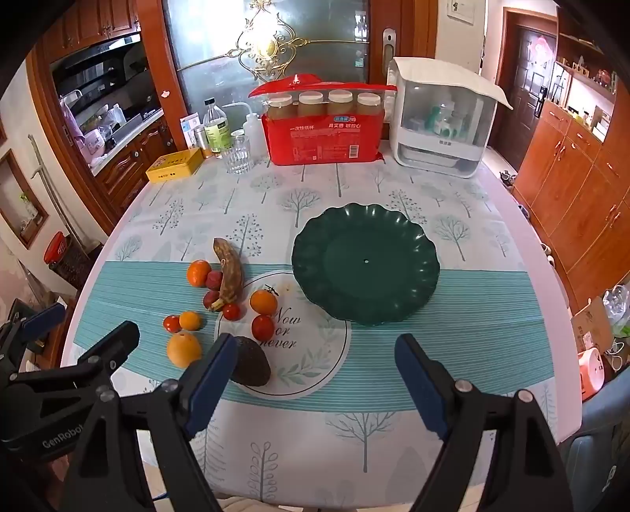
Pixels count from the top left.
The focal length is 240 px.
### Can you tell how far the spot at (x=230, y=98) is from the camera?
~59.8 centimetres

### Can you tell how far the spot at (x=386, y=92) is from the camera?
~42.5 centimetres

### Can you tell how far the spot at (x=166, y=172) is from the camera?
~59.8 centimetres

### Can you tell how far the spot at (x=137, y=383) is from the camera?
~28.5 centimetres

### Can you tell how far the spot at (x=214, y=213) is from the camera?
~49.8 centimetres

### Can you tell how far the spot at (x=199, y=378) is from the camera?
~8.1 centimetres

